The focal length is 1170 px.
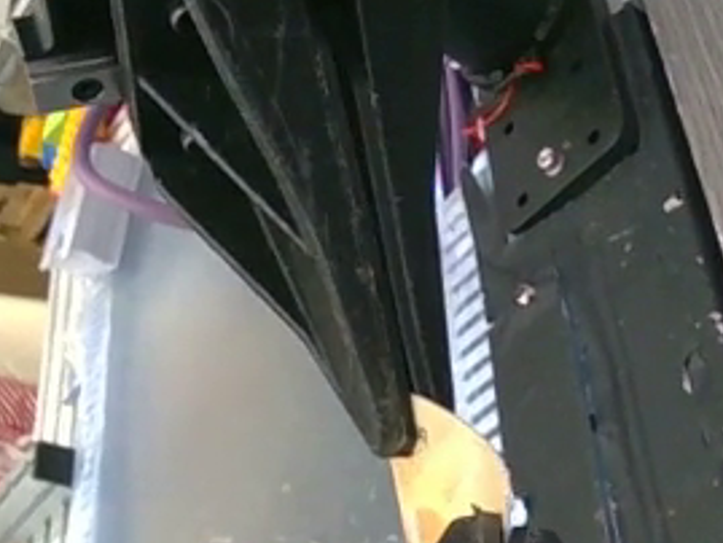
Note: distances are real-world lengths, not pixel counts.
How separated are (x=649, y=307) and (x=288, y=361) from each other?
0.802 ft

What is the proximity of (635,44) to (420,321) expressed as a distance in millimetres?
291

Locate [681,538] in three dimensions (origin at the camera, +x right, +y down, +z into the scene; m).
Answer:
(0.098, 0.081, 0.340)

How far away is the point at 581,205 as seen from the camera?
43.9 centimetres

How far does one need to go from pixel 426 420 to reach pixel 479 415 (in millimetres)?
257

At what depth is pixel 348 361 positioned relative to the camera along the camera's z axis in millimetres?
199

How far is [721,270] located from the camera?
37.5cm

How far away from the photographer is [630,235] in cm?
41.1

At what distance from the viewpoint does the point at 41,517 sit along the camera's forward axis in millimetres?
811

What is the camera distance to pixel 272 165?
0.188m

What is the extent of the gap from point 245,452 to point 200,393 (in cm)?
8.3

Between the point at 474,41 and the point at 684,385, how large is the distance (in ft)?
0.595

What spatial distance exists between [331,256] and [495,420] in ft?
0.850

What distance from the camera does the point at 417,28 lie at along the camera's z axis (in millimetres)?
188

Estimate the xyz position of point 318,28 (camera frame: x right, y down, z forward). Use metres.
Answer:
(-0.006, -0.036, 0.184)

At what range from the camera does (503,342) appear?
44.5 cm

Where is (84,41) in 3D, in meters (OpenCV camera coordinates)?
(-0.050, -0.042, 0.230)

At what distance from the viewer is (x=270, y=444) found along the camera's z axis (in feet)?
1.907
